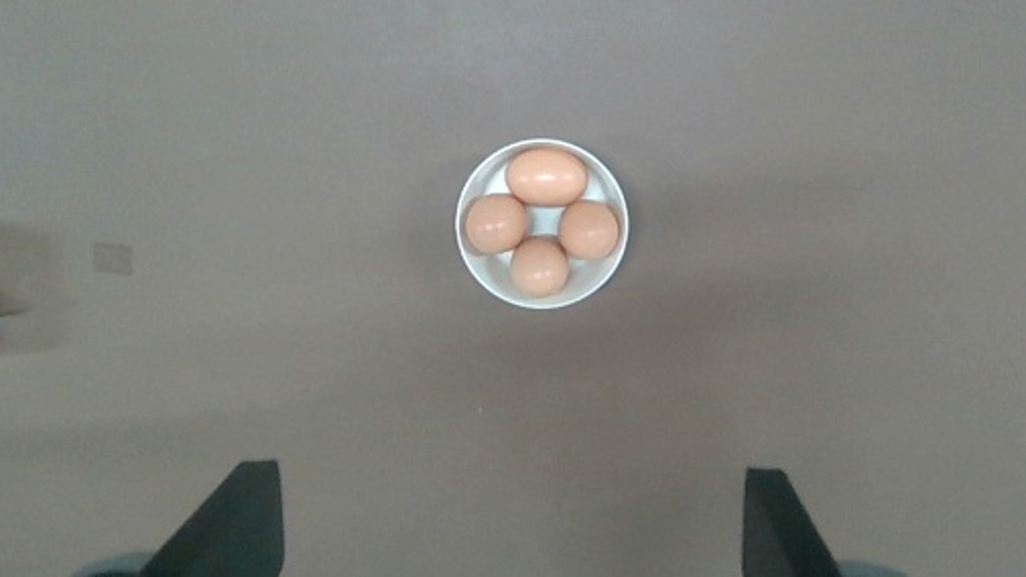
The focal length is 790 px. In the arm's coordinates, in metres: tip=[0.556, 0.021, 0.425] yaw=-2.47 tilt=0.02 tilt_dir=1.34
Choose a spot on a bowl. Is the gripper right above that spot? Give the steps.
Bowl: at (543, 224)
Spot straight below the gripper: (559, 208)
Offset right in the image ≈ -0.012 m
Offset up in the image ≈ -0.012 m
Image right, in the arm's axes = (cos(yaw), sin(yaw)) = (cos(-2.47), sin(-2.47)) = (-0.783, -0.622)
Image up, in the arm's axes = (-sin(yaw), cos(yaw)) = (0.622, -0.783)
Move = offset right · image right + offset up · image up = -0.012 · (-0.783, -0.622) + (-0.012) · (0.622, -0.783) = (0.002, 0.017) m
New position = tip + move = (0.556, 0.021) + (0.002, 0.017) = (0.558, 0.038) m
Length of the move = √(0.002² + 0.017²) = 0.017 m
Lined up (within 0.02 m)? 0.017 < 0.02, so yes
